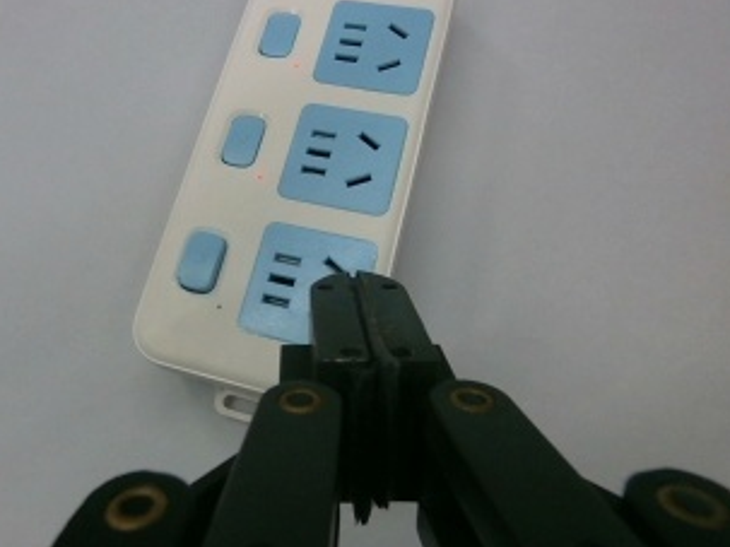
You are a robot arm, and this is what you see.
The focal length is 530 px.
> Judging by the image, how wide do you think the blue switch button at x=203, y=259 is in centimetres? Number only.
1.2
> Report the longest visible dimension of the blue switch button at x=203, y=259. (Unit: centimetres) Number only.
1.9
